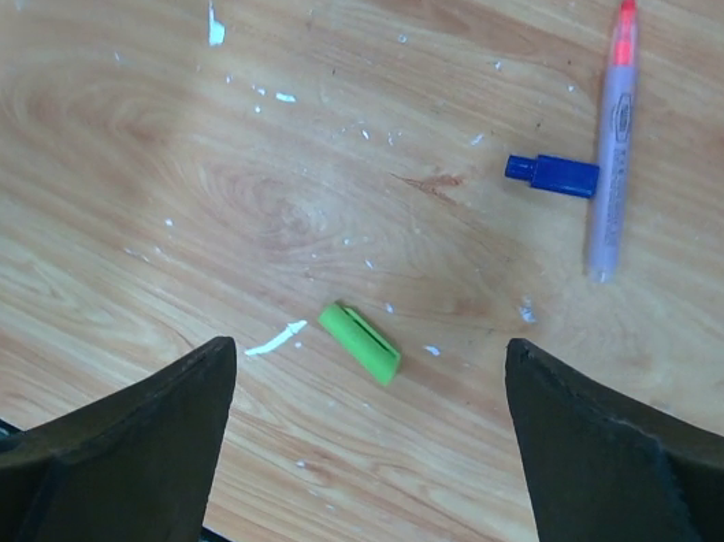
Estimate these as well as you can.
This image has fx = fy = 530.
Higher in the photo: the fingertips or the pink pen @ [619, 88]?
In the photo, the pink pen @ [619, 88] appears higher than the fingertips.
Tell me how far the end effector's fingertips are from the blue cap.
About 107 mm from the blue cap.
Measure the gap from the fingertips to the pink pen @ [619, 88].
Around 139 mm to the pink pen.
